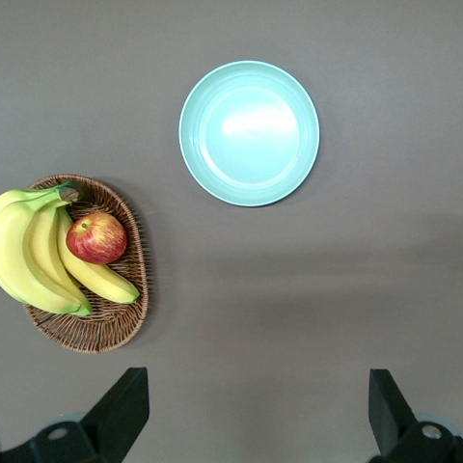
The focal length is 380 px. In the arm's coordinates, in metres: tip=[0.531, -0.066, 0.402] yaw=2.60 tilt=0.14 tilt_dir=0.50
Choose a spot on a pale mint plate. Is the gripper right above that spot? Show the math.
Pale mint plate: at (249, 124)
Spot straight below the gripper: (295, 221)
Gap right in the image ~ -0.064 m
Gap up in the image ~ 0.142 m
Image right, in the arm's axes = (cos(yaw), sin(yaw)) = (cos(2.60), sin(2.60)) = (-0.857, 0.516)
Image up, in the arm's axes = (-sin(yaw), cos(yaw)) = (-0.516, -0.857)
Move = gap right * image right + gap up * image up = -0.064 * (-0.857, 0.516) + 0.142 * (-0.516, -0.857) = (-0.018, -0.155) m
New position = tip + move = (0.531, -0.066) + (-0.018, -0.155) = (0.513, -0.221) m
Distance to move = sqrt((-0.018)**2 + (-0.155)**2) = 0.156 m
Lined up (within 0.02 m)? 0.156 >= 0.02, so no
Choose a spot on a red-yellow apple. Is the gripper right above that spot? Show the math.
Red-yellow apple: at (97, 238)
Spot straight below the gripper: (295, 221)
Gap right in the image ~ -0.272 m
Gap up in the image ~ -0.010 m
Image right, in the arm's axes = (cos(yaw), sin(yaw)) = (cos(2.60), sin(2.60)) = (-0.857, 0.516)
Image up, in the arm's axes = (-sin(yaw), cos(yaw)) = (-0.516, -0.857)
Move = gap right * image right + gap up * image up = -0.272 * (-0.857, 0.516) + (-0.010) * (-0.516, -0.857) = (0.238, -0.132) m
New position = tip + move = (0.531, -0.066) + (0.238, -0.132) = (0.769, -0.198) m
Distance to move = sqrt(0.238**2 + (-0.132)**2) = 0.272 m
Lined up (within 0.02 m)? 0.272 >= 0.02, so no
